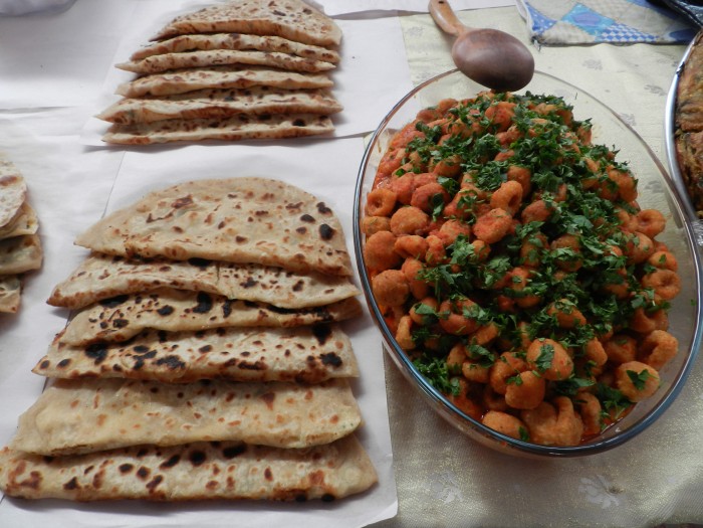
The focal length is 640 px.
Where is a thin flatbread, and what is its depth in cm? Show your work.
Location: (184, 414)
Opposite edges: (21, 420), (359, 411)
Size in the image = √((359 - 21)² + (420 - 411)²) = 338 px
Physical size ≈ 24.0 cm
Depth = focal length × physical size / size in the image = 640 × 24.0 / 338 = 45.4 cm
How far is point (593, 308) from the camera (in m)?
0.431
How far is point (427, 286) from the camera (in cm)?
43.7
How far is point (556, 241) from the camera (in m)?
0.442
